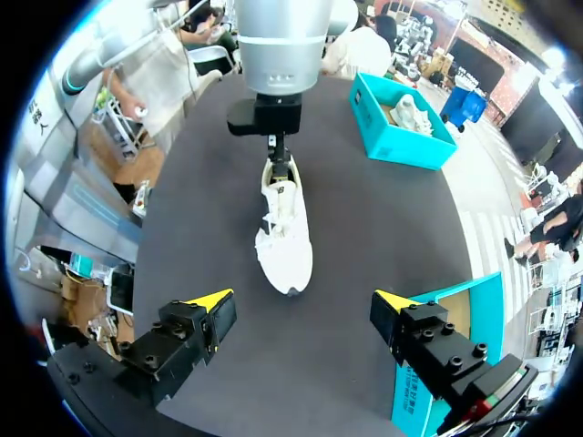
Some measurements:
1. How much extra depth does the spot at [223, 174] have over the spot at [373, 341]? Answer in inches. Roughly is fine.
5 inches.
2. dist the spot at [385, 357] to the spot at [383, 184]? Answer in inches. Roughly is fine.
18 inches.
3. Say which is nearer to the lens: the spot at [385, 357] or the spot at [325, 159].
The spot at [385, 357].
4. How far from the camera would you say the spot at [369, 241] is? Answer in inches. Roughly is fine.
17 inches.
5. Which is the closer of the two, the spot at [383, 184] or the spot at [468, 198]?
The spot at [383, 184].
